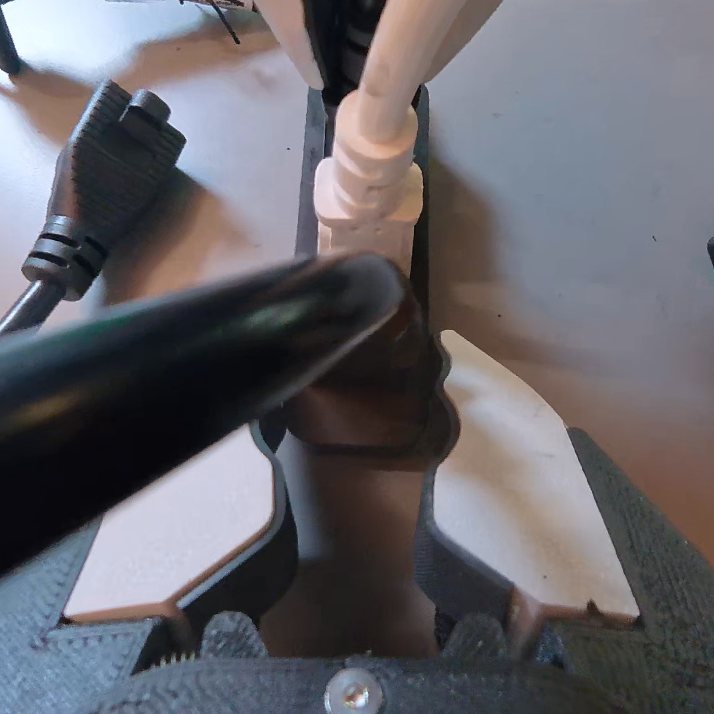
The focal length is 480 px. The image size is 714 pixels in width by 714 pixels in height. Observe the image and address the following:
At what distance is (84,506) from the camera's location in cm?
3.3

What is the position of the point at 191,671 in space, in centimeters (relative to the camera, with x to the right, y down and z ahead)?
(-1.8, 3.4, 5.1)

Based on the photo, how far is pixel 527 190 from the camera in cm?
17.1

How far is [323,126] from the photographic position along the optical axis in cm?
15.1

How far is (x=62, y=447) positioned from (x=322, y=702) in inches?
1.48

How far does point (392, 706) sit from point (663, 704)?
0.031 meters

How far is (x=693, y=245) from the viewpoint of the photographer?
166 mm

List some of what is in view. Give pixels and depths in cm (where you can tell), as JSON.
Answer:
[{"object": "white plug", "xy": [367, 182], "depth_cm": 8.9}, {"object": "dark power strip", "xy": [366, 407], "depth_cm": 11.9}, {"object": "black cord connector", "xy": [113, 170]}]

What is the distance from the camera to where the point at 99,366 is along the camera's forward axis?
0.034 meters

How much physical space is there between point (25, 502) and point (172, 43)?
8.21 inches

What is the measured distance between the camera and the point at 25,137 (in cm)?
17.4

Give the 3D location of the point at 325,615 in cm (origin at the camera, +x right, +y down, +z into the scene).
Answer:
(-0.9, 7.1, 13.0)

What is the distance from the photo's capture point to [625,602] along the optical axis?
0.204ft

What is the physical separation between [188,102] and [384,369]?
13.7cm

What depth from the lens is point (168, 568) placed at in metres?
0.066
